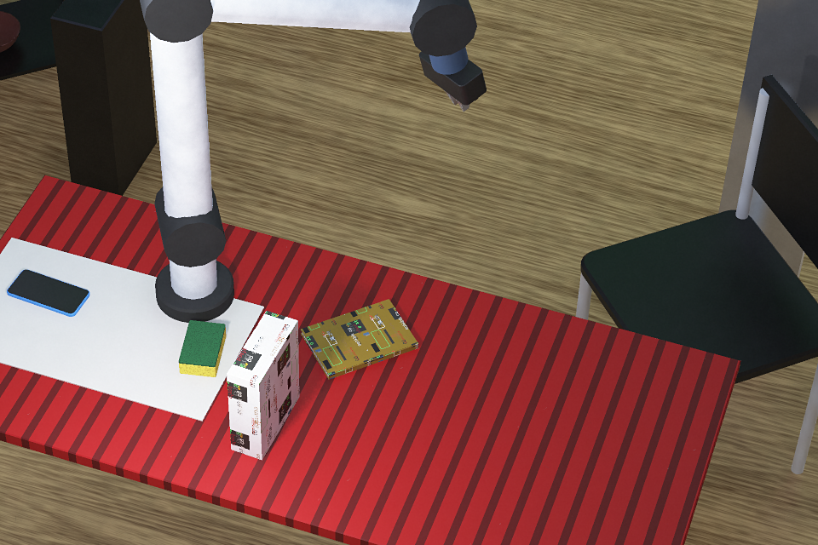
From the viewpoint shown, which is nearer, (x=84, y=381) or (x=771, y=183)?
(x=84, y=381)

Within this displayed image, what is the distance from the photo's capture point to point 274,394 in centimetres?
347.4

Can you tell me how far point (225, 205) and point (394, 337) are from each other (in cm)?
155.7

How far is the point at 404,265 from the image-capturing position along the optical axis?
504.3cm

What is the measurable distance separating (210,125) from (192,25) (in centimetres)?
213.6

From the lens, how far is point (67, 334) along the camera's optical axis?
370.4 centimetres

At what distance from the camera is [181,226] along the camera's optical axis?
3563 mm

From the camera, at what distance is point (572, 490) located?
3488 mm

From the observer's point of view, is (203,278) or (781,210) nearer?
(203,278)

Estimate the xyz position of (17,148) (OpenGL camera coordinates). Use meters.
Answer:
(-1.013, 0.321, -5.300)

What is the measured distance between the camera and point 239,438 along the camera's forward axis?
11.477 feet

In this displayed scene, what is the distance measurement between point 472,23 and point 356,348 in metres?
0.662

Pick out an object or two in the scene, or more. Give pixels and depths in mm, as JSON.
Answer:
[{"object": "book", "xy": [359, 339], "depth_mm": 3700}, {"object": "box", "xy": [263, 385], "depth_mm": 3399}]

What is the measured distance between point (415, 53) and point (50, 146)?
1029 mm

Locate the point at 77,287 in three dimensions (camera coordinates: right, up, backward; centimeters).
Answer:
(-61.2, -2.7, -377.4)

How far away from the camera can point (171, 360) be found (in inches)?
144.34

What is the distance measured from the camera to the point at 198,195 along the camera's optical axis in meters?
3.545

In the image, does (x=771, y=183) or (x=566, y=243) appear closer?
(x=771, y=183)
